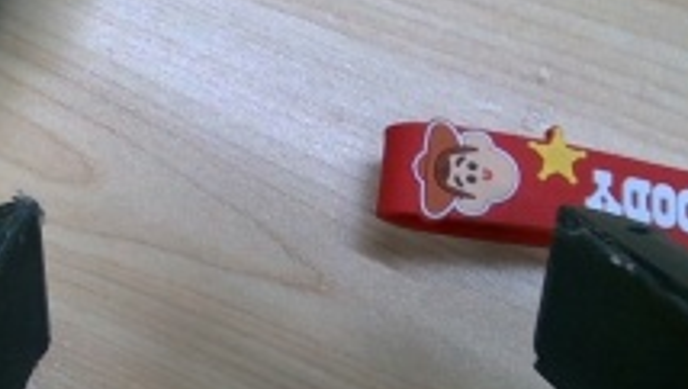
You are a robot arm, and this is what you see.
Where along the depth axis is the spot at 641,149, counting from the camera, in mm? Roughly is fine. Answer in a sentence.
In camera coordinates, the spot at 641,149 has a depth of 145 millimeters.
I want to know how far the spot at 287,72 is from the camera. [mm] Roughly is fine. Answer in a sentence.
The spot at 287,72 is at a depth of 141 millimeters.
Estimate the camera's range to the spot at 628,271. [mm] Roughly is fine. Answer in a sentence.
Seen from the camera, the spot at 628,271 lies at a depth of 83 millimeters.
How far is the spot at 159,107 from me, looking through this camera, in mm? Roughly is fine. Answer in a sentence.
In camera coordinates, the spot at 159,107 has a depth of 136 millimeters.
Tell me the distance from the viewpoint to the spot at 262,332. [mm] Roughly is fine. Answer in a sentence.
In camera coordinates, the spot at 262,332 has a depth of 125 millimeters.
